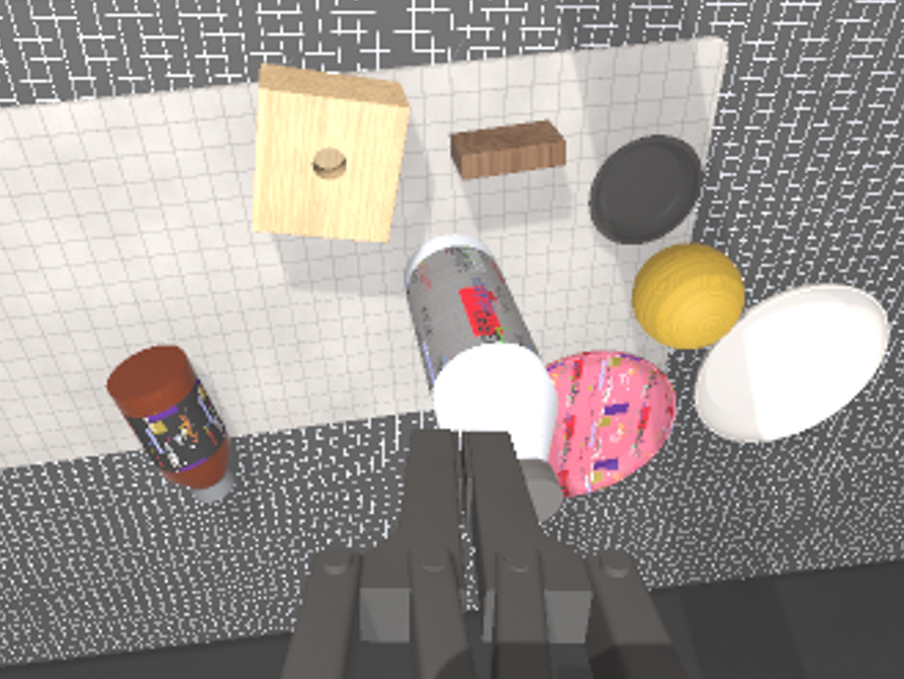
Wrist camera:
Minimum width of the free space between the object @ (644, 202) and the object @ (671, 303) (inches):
0.3 in
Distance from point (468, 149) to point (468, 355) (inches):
4.5 in
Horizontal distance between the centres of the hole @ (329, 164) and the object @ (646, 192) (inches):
7.5 in
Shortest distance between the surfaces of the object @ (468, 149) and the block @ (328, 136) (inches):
1.3 in
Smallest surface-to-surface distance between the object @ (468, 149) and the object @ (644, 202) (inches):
1.3 in
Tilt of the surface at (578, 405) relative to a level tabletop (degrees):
0°
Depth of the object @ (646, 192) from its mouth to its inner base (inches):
0.3 in
